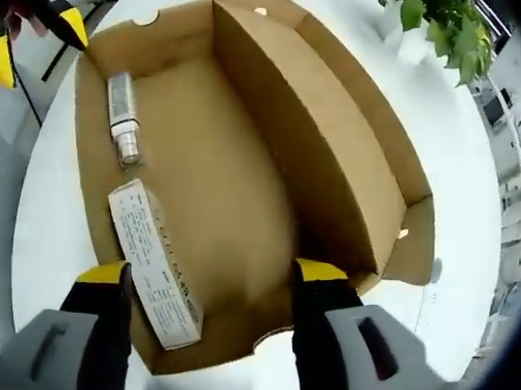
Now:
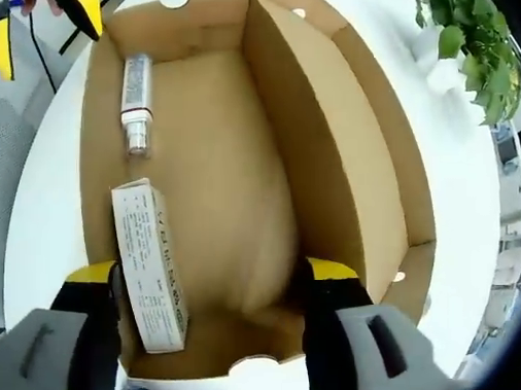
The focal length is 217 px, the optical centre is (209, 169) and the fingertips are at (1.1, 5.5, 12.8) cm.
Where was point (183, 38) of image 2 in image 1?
[158, 51]
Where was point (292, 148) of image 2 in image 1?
[276, 138]
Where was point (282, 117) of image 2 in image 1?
[262, 111]
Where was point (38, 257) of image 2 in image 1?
[46, 269]
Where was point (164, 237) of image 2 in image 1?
[163, 232]
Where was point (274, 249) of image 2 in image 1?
[274, 233]
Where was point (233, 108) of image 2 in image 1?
[214, 110]
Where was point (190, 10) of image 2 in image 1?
[161, 25]
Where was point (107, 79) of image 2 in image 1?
[93, 97]
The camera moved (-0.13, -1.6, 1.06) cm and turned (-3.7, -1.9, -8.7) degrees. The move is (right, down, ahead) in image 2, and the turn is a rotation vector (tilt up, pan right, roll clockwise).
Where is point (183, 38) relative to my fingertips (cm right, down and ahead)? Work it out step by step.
Same point in image 1: (158, 51)
Lens distortion: too large to triangulate
Estimated depth ≈ 20.2 cm
Right of the camera ≈ -2.8 cm
Down from the camera ≈ -14.1 cm
From the fingertips = (right, down, depth) - fingertips = (-2.8, -14.1, 20.2) - (1.1, 5.5, 12.8) = (-3.9, -19.6, 7.4) cm
Between the fingers? no
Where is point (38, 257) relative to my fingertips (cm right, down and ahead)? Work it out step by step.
Same point in image 1: (46, 269)
Lens distortion: too large to triangulate
Estimated depth ≈ 17.7 cm
Right of the camera ≈ -19.8 cm
Down from the camera ≈ 10.3 cm
From the fingertips = (right, down, depth) - fingertips = (-19.8, 10.3, 17.7) - (1.1, 5.5, 12.8) = (-20.9, 4.8, 4.9) cm
Between the fingers? no
